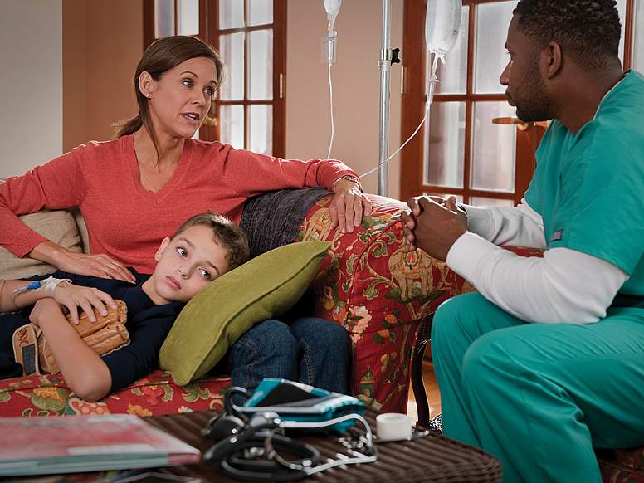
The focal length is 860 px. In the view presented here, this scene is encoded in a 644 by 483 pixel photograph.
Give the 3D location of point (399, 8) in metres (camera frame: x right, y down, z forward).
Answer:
(0.34, -1.02, 3.79)

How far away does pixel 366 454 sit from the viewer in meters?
1.17

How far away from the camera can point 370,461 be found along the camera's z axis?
3.76 ft

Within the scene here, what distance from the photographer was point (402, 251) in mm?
2025

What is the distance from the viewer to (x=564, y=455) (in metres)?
1.43

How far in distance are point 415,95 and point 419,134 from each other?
0.17 metres

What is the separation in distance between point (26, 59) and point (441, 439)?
3.48 metres

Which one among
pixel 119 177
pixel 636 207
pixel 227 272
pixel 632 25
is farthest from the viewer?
pixel 632 25

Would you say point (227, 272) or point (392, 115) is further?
point (392, 115)

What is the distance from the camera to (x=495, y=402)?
1489mm

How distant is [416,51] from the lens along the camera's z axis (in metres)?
3.78

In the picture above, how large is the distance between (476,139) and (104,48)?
3.38m

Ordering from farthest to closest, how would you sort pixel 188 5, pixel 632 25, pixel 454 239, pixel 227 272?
pixel 188 5 → pixel 632 25 → pixel 227 272 → pixel 454 239

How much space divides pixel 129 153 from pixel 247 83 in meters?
2.59

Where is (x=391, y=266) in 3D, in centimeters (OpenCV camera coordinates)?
(16, 6, 201)

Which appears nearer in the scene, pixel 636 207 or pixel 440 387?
pixel 636 207

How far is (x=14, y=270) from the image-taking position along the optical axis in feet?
7.47

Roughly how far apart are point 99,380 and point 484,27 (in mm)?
2429

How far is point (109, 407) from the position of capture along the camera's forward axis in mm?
1761

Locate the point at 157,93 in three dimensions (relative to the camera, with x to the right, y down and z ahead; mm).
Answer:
(-462, -415, 2430)

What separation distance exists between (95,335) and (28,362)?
0.20 metres

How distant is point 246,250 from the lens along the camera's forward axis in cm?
212

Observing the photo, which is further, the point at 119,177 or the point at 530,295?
the point at 119,177
